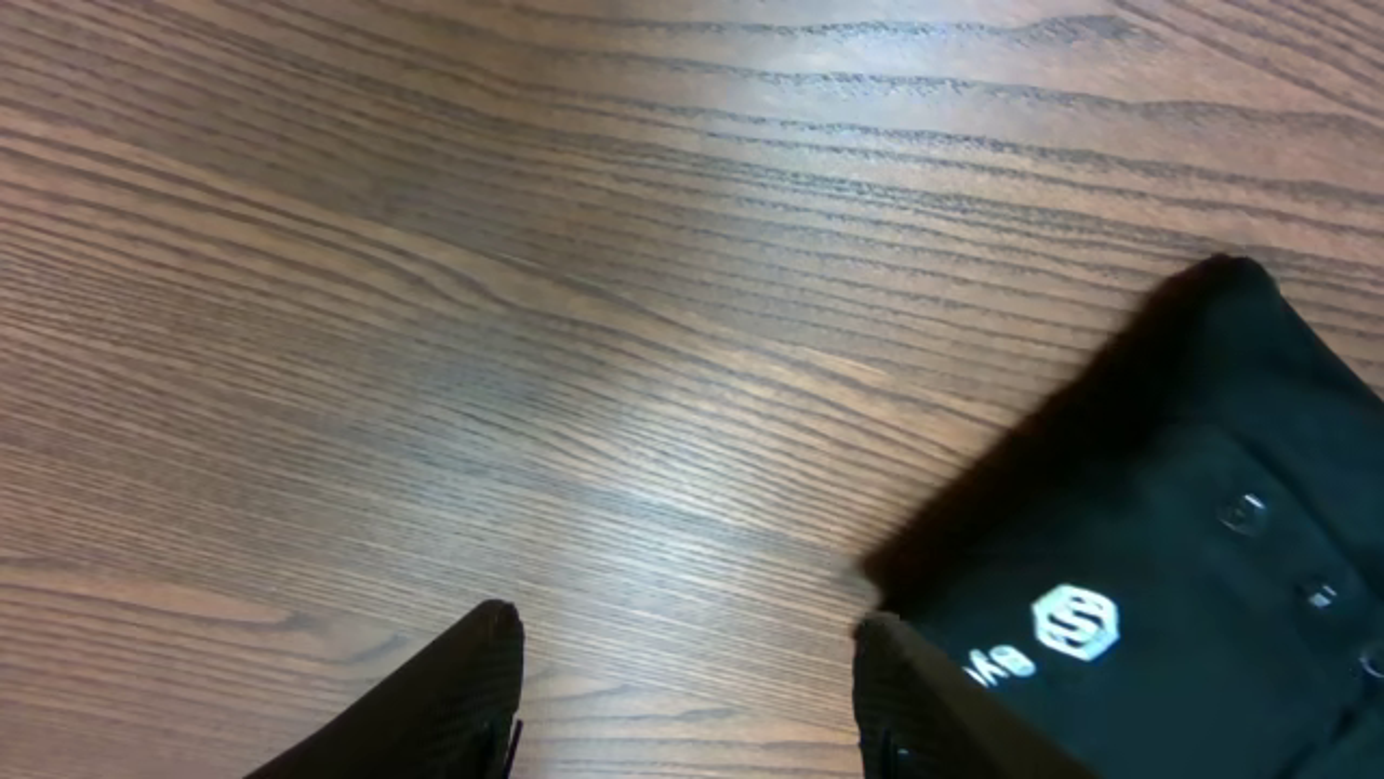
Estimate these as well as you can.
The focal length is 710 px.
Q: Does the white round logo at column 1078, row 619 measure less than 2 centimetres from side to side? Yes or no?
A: no
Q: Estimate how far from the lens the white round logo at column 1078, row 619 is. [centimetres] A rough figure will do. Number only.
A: 23
